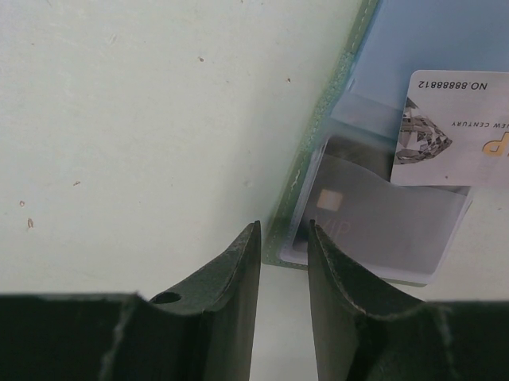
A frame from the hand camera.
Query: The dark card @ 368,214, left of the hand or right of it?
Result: Right, judging by the image.
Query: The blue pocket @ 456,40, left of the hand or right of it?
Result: Right, judging by the image.
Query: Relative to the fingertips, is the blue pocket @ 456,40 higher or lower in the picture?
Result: The blue pocket @ 456,40 is higher in the picture.
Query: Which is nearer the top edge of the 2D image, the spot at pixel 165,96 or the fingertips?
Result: The spot at pixel 165,96 is closer to the top edge than the fingertips.
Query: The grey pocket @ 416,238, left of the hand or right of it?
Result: Right, judging by the image.
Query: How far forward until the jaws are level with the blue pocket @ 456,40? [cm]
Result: Around 5.1 cm forward.
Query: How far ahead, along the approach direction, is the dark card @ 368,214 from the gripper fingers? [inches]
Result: About 0.4 in.
